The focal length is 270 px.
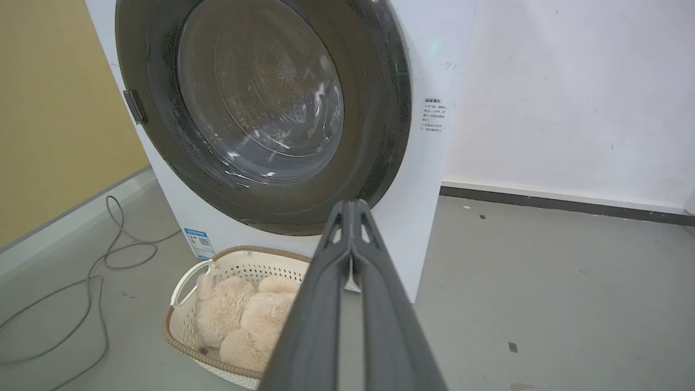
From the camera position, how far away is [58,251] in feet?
2.74

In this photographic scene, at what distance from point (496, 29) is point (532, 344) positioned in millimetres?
766

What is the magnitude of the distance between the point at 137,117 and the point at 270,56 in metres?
0.27

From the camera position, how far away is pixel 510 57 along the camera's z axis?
70.8 cm

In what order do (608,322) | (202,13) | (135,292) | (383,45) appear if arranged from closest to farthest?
(383,45), (202,13), (608,322), (135,292)

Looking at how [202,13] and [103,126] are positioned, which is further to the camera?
[103,126]

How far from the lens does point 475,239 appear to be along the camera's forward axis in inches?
32.63

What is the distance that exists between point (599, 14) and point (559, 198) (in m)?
0.55

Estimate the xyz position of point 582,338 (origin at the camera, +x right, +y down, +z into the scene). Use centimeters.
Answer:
(52.5, 31.9, 56.1)

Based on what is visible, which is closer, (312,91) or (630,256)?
(312,91)

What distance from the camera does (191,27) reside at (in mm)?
402

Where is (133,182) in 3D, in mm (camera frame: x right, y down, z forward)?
(-888, -48, 1102)

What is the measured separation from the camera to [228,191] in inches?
20.41

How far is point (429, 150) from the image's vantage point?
403mm

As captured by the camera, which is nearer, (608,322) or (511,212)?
(608,322)

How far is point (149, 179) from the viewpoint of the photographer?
3.831 feet

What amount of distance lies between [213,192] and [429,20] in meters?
0.47

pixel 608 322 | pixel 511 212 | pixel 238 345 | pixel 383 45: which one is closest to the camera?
pixel 383 45

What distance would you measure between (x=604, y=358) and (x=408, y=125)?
0.66m

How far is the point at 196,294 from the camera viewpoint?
53.9 centimetres

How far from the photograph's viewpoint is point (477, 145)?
86.6 centimetres

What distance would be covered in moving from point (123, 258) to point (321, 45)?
0.88 metres

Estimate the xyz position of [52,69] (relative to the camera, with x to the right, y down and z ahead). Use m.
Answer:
(-0.896, -0.380, 0.765)
